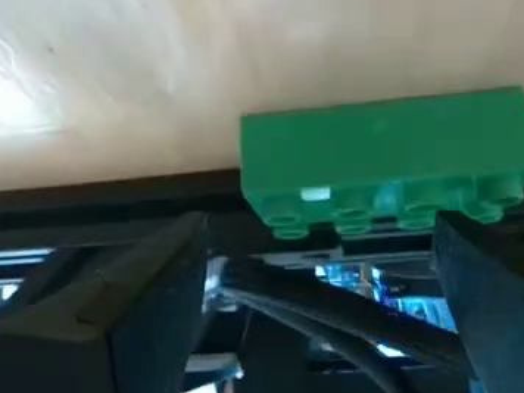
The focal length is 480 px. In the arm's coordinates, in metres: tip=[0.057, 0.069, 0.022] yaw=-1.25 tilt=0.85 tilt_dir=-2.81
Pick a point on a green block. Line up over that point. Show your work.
Green block: pixel (409, 158)
Spot straight below the gripper: (318, 218)
Offset right in the picture ≈ 0.019 m
Offset up in the picture ≈ 0.015 m
Picture right, in the arm's axes = (cos(yaw), sin(yaw)) = (cos(-1.25), sin(-1.25)) = (0.315, -0.949)
Picture up, in the arm's axes = (-sin(yaw), cos(yaw)) = (0.949, 0.315)
Move = offset right × picture right + offset up × picture up = 0.019 × (0.315, -0.949) + 0.015 × (0.949, 0.315) = (0.020, -0.013) m
Goal = tip + move = (0.057, 0.069) + (0.020, -0.013) = (0.077, 0.056) m
Distance to move = √(0.020² + (-0.013)²) = 0.024 m
Lined up already (within 0.02 m)? 0.024 ≥ 0.02, so no
